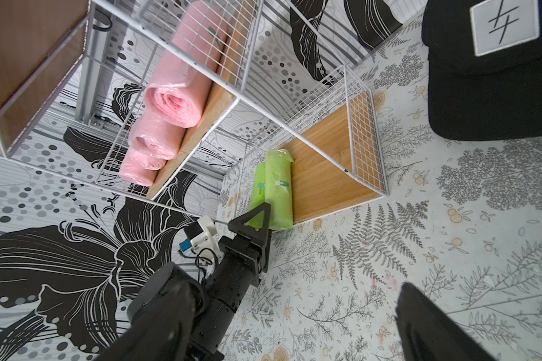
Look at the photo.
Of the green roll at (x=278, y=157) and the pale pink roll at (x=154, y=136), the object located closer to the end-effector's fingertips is the pale pink roll.
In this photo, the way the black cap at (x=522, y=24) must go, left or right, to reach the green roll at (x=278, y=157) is left.
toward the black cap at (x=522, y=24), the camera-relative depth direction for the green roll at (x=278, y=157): closer
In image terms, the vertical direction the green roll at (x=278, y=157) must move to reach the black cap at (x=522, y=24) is up.
